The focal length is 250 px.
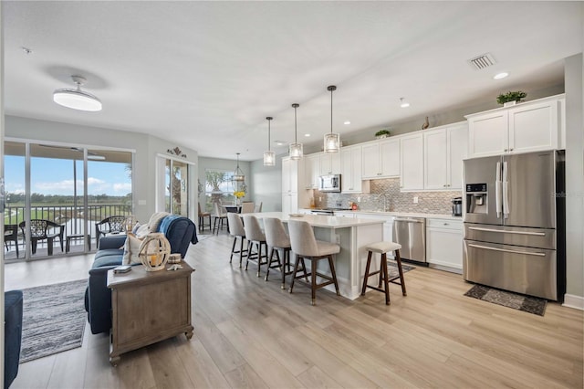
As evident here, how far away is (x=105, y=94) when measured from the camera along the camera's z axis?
3531 mm

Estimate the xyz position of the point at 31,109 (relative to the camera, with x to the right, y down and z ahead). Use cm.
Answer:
(-436, -143, 416)

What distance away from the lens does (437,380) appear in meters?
1.69

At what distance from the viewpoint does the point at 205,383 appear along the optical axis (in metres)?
1.67

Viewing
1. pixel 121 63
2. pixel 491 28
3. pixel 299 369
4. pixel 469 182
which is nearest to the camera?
pixel 299 369

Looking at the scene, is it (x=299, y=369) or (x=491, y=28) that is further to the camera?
(x=491, y=28)

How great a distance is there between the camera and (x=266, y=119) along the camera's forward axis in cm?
471

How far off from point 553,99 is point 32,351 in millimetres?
5728

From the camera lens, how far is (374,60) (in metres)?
2.68

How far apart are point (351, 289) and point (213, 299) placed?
168cm

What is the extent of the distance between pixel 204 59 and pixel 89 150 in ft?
14.1

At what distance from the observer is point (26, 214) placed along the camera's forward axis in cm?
469

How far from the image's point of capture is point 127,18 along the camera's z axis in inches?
79.4

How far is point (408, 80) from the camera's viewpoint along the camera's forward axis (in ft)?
10.4

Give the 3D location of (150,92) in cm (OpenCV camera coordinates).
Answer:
(-199, -142, 348)

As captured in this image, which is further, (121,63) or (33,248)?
(33,248)

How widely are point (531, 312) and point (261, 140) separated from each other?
5.74m

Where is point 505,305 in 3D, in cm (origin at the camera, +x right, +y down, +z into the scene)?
(240, 125, 280)

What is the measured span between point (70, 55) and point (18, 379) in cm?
283

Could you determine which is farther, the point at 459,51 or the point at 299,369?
the point at 459,51

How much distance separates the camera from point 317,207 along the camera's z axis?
7012 mm

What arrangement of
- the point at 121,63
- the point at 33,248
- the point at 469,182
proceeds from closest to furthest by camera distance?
the point at 121,63
the point at 469,182
the point at 33,248

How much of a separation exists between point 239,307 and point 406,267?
293cm
